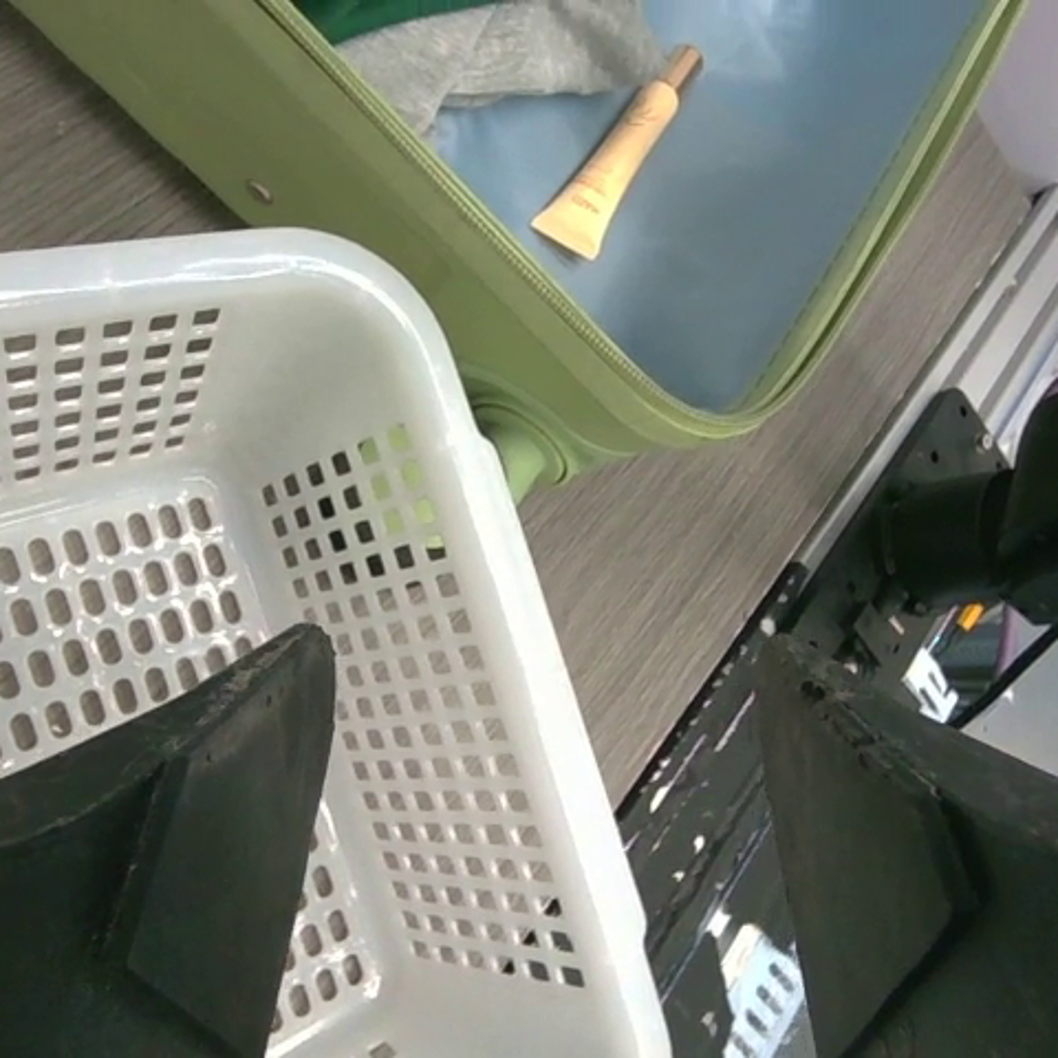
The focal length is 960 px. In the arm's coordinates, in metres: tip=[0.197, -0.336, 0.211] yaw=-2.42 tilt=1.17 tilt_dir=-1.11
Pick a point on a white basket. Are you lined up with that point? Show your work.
White basket: at (9, 474)
Spot straight below the gripper: (237, 699)
Gap right in the picture ≈ -0.073 m
Gap up in the picture ≈ 0.059 m
Picture right, in the arm's axes = (cos(yaw), sin(yaw)) = (cos(-2.42), sin(-2.42)) = (-0.751, -0.661)
Picture up, in the arm's axes = (-sin(yaw), cos(yaw)) = (0.661, -0.751)
Move = gap right × picture right + gap up × picture up = -0.073 × (-0.751, -0.661) + 0.059 × (0.661, -0.751) = (0.094, 0.004) m
Goal = tip + move = (0.197, -0.336) + (0.094, 0.004) = (0.291, -0.332) m
Length of the move = √(0.094² + 0.004²) = 0.094 m
Lined up (within 0.02 m)? 0.094 ≥ 0.02, so no
